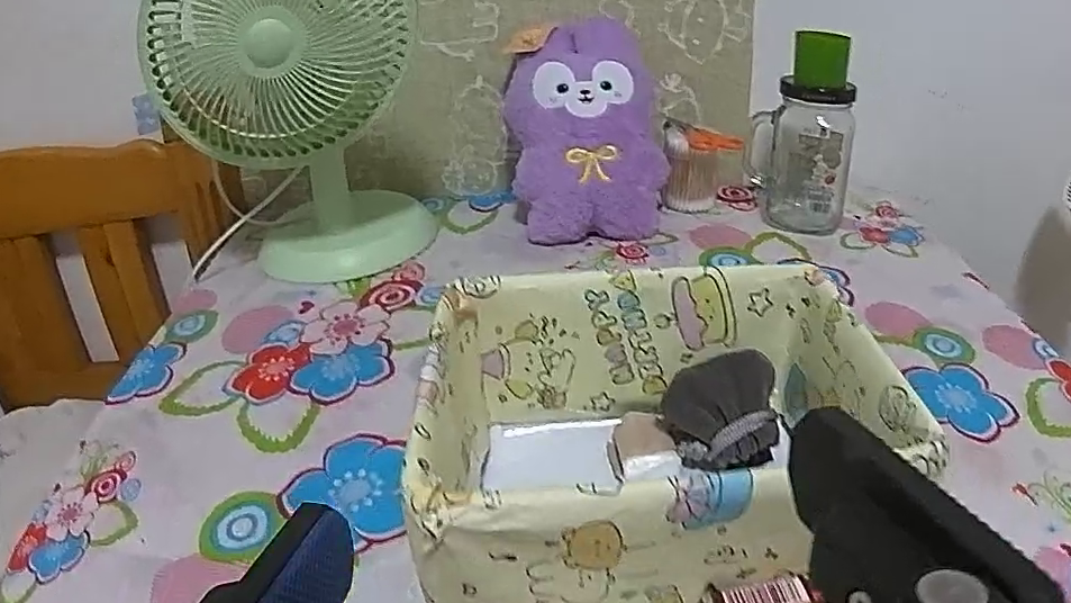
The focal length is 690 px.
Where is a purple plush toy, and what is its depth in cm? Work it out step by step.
Pixel: (583, 93)
Opposite edges: (519, 140), (652, 122)
Apparent size = √((652 - 519)² + (140 - 122)²) = 134 px
True size ≈ 12.1 cm
Distance = focal length · true size / apparent size = 690 · 12.1 / 134 = 62.3 cm
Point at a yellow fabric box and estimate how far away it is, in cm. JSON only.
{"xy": [534, 566], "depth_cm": 22.2}
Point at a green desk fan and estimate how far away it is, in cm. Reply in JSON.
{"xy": [278, 12], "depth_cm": 39.3}
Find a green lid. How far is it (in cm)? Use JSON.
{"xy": [822, 53], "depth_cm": 56.4}
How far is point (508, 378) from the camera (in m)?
0.358
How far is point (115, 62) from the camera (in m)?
0.561
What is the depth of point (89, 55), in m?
0.548
